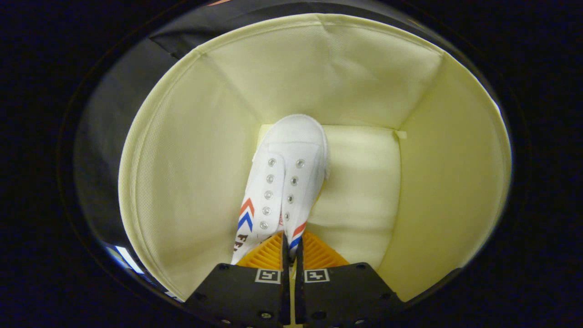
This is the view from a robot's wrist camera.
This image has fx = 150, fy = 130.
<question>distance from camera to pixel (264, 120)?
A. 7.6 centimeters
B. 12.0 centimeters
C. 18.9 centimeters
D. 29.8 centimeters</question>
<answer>C</answer>
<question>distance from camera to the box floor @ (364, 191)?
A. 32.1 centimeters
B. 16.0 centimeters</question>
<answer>B</answer>
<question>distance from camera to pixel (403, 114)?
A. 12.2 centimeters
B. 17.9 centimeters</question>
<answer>A</answer>
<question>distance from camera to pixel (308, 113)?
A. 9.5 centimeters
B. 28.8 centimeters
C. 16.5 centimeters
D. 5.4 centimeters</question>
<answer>C</answer>
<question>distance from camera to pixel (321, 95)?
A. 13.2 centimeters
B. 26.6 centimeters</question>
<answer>A</answer>
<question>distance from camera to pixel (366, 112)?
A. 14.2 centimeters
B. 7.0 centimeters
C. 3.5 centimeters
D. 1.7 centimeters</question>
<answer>A</answer>
